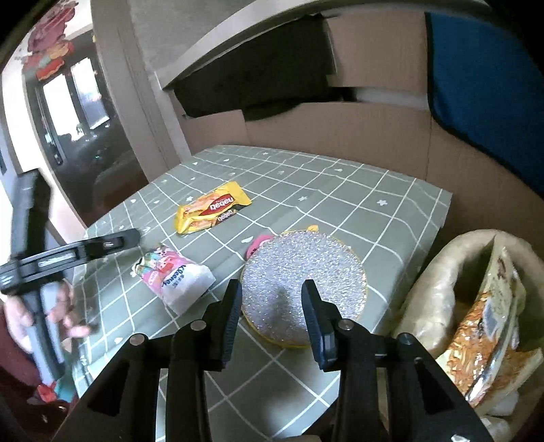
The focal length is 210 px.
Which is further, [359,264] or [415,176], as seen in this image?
[415,176]

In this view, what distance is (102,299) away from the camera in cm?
21.4

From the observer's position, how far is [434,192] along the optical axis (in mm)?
237

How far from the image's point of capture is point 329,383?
119 mm

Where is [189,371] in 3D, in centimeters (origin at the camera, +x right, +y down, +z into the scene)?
(-2.6, 4.5, 5.2)

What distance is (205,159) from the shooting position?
1.729ft

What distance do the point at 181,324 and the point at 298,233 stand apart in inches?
5.66

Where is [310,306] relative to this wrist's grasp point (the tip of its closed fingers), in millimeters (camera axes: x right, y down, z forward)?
(19, 1, -31)

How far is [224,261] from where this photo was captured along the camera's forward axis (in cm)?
22.7

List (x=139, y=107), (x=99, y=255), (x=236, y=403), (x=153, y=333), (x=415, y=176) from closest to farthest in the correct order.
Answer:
(x=236, y=403) → (x=99, y=255) → (x=153, y=333) → (x=415, y=176) → (x=139, y=107)

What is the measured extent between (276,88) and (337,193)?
0.25m

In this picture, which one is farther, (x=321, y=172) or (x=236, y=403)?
(x=321, y=172)

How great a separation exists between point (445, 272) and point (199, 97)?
28.73 inches

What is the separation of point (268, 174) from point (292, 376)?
1.055 ft

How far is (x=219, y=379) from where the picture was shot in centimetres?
13.0

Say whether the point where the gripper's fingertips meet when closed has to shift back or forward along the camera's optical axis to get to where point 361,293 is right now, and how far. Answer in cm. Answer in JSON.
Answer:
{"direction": "forward", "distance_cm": 2.1}

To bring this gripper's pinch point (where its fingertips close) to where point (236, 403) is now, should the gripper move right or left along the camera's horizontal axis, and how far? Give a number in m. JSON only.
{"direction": "left", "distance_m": 0.026}

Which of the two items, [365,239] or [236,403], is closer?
[236,403]

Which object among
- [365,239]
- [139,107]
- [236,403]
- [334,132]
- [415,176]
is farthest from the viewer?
[139,107]

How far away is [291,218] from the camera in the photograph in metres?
0.26

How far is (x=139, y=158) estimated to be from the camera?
0.79 metres

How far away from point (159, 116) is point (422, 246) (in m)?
0.99

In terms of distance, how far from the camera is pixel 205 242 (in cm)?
26.2

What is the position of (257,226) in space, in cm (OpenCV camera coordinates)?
(-1.7, -0.6, 26.3)

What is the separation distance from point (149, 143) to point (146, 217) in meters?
0.62

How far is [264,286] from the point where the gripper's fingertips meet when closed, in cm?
3.6

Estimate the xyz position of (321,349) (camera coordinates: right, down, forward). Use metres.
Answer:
(0.019, 0.045, 0.070)
